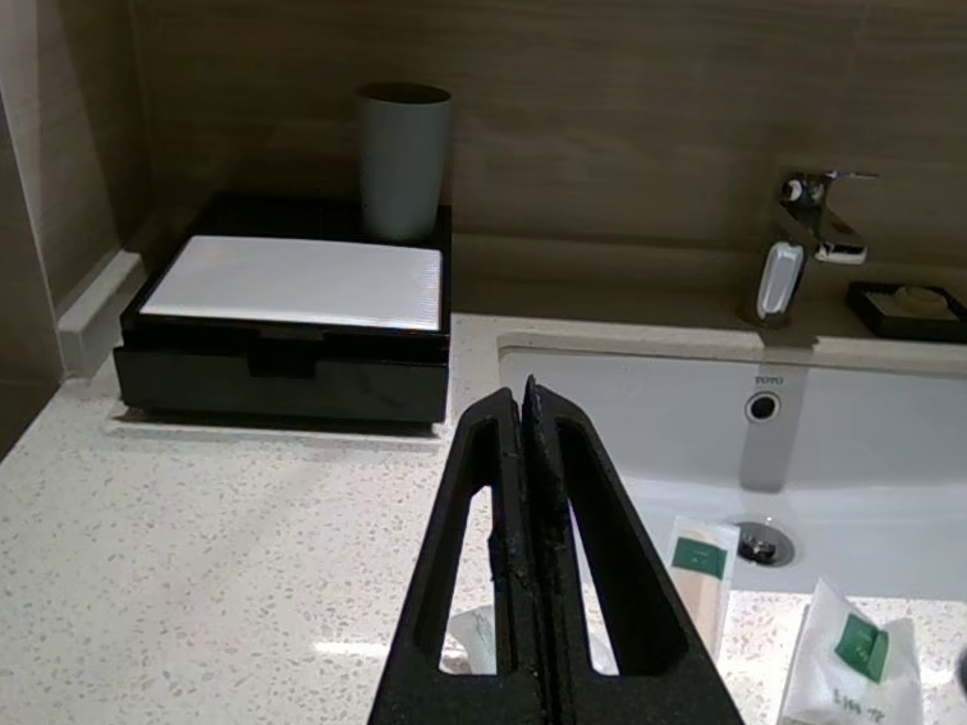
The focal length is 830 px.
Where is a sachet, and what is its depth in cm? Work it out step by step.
Position in the image: (855, 680)
Endpoints: (791, 653), (921, 699)
Size in the image = √((921 - 791)² + (699 - 653)²) = 138 px
Real size ≈ 6.3 cm
Depth = focal length · real size / size in the image = 830 · 6.3 / 138 = 37.9 cm
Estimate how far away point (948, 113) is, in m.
0.699
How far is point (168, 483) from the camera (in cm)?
50.1
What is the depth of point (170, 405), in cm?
54.2
